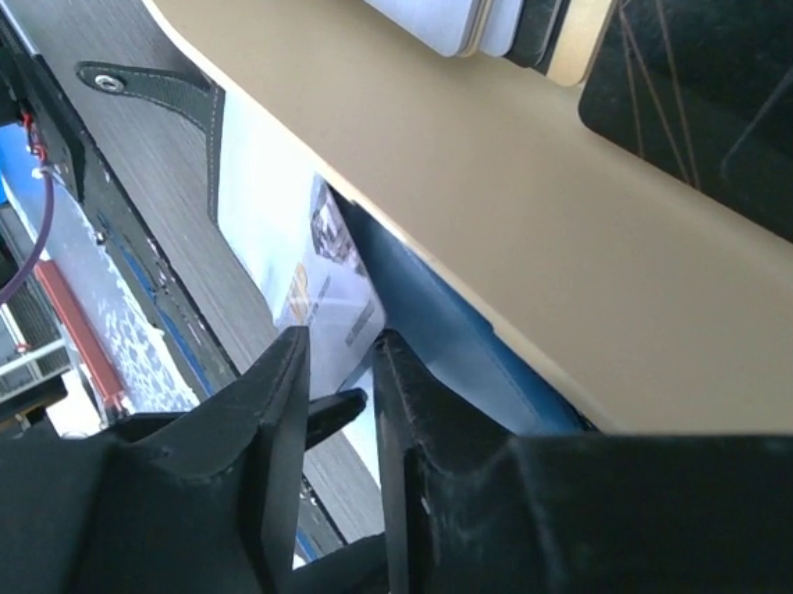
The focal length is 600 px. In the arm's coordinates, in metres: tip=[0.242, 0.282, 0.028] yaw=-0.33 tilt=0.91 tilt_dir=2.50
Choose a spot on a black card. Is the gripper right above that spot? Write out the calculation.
Black card: pixel (768, 78)
Going straight down, the gripper lands at: (359, 328)
Gap right in the picture ≈ 0.066 m
Gap up in the picture ≈ 0.081 m
Picture right, in the arm's axes = (cos(yaw), sin(yaw)) = (cos(-0.33), sin(-0.33)) = (0.946, -0.324)
Picture up, in the arm's axes = (-sin(yaw), cos(yaw)) = (0.324, 0.946)
Move = gap right * picture right + gap up * picture up = 0.066 * (0.946, -0.324) + 0.081 * (0.324, 0.946) = (0.089, 0.055) m
New position = tip + move = (0.242, 0.282) + (0.089, 0.055) = (0.331, 0.337) m
Length of the move = sqrt(0.089^2 + 0.055^2) = 0.105 m
Lined up (within 0.02 m)? 0.105 >= 0.02, so no
